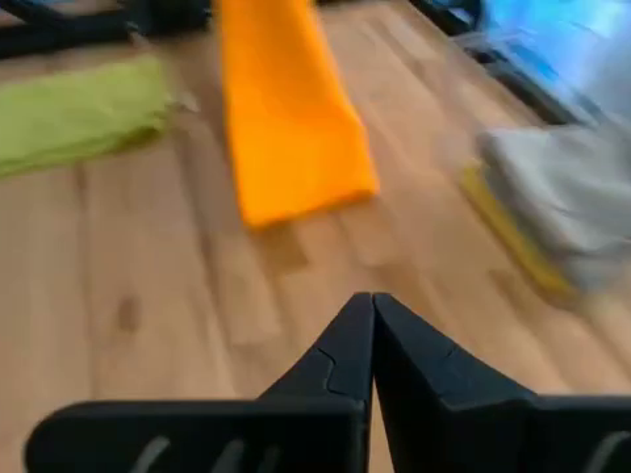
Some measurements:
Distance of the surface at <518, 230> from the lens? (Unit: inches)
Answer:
14.4 inches
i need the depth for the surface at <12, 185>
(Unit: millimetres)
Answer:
429 millimetres
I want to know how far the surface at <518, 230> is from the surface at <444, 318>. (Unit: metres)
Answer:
0.108 metres
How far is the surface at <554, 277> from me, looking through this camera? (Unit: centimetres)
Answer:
34.3 centimetres
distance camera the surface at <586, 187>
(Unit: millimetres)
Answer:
344 millimetres
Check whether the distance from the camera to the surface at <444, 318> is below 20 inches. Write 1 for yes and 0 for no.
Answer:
1
